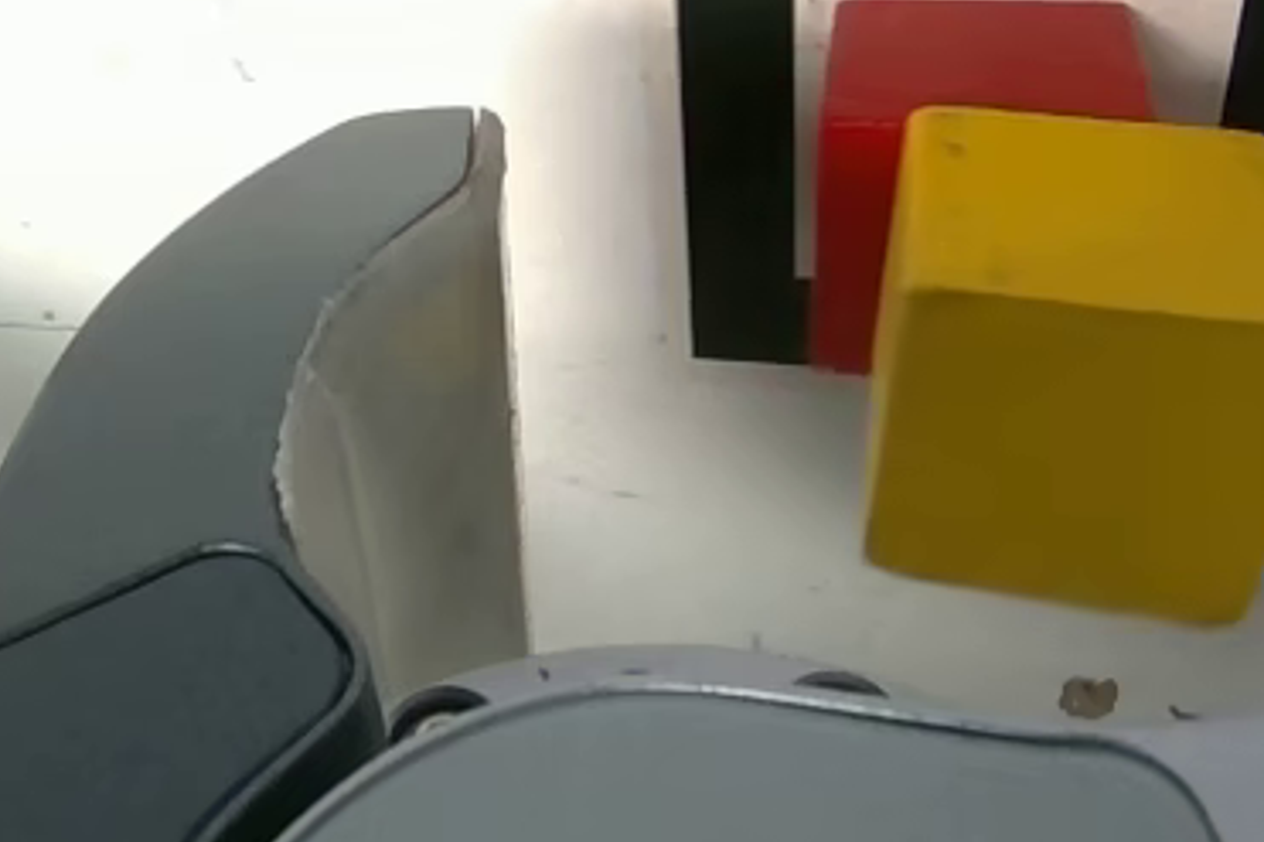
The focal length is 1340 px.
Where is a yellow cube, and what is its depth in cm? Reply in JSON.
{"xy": [1095, 369], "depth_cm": 13.1}
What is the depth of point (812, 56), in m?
0.204
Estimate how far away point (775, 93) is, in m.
0.209
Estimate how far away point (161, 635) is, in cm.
7.0
